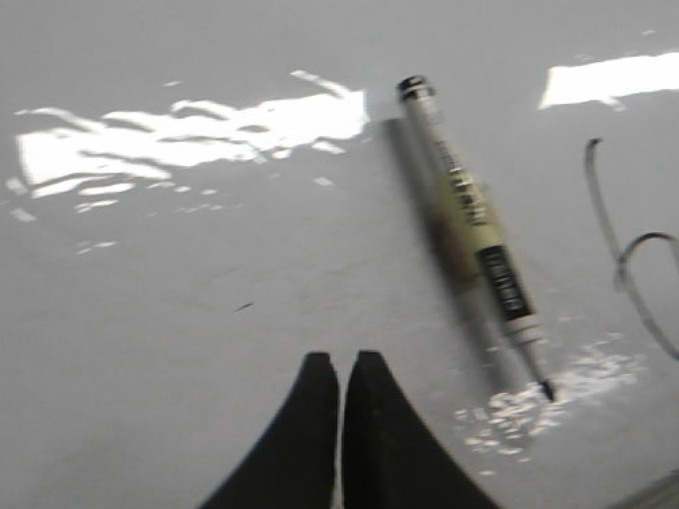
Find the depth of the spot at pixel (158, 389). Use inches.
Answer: 8.1
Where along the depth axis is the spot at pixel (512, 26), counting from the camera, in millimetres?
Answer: 313
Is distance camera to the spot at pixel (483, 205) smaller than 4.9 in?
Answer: no
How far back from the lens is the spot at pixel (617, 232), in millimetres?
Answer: 288
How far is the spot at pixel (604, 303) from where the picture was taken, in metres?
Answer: 0.272
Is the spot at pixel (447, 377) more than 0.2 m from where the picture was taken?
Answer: yes
